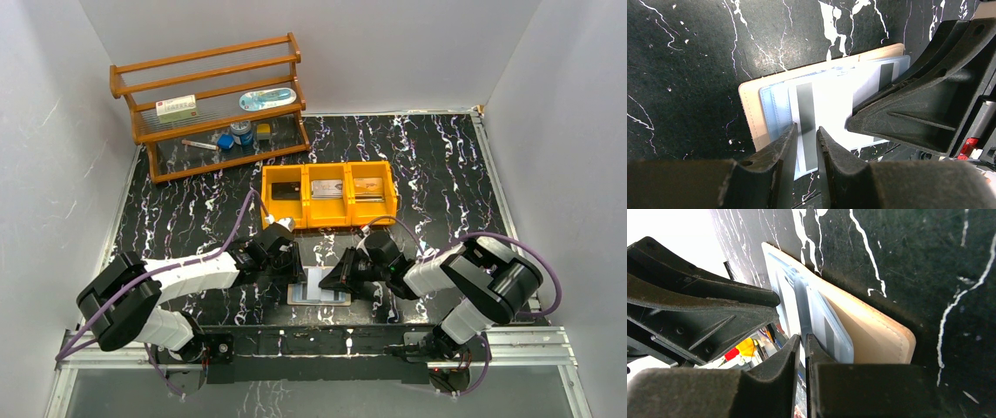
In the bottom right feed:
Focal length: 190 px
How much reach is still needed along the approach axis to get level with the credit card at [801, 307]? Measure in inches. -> 0.5 inches
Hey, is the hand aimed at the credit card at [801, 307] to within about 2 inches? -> yes
